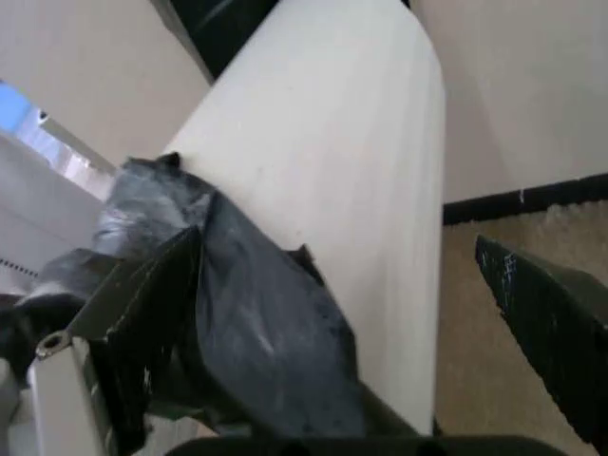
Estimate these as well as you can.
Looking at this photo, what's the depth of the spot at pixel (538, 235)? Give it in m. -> 0.549 m
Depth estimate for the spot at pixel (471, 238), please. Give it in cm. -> 61.2 cm
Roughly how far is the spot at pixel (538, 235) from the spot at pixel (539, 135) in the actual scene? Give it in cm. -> 17.1 cm
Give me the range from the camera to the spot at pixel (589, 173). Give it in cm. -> 48.8 cm
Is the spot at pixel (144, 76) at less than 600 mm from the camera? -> yes
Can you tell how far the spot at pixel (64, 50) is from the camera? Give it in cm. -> 45.1 cm
